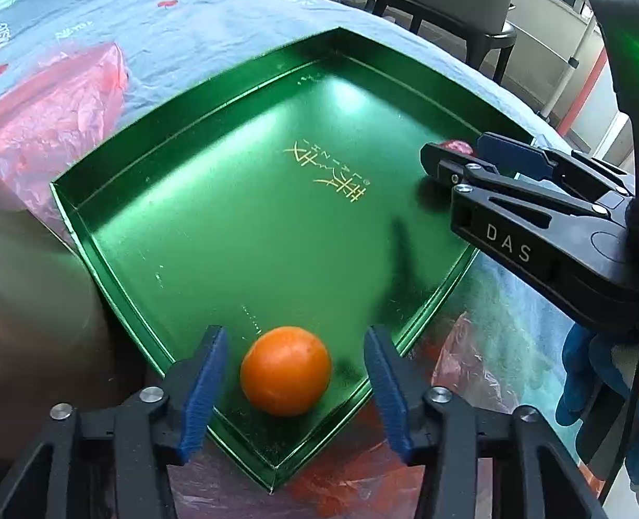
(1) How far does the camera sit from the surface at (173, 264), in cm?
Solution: 16.7 cm.
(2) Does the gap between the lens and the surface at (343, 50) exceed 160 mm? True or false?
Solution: True.
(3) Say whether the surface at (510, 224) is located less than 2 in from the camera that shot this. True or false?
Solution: False.
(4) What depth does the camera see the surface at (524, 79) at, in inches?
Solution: 45.7 in.
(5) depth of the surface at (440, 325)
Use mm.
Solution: 160 mm.
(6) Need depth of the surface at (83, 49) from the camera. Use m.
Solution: 0.282 m.
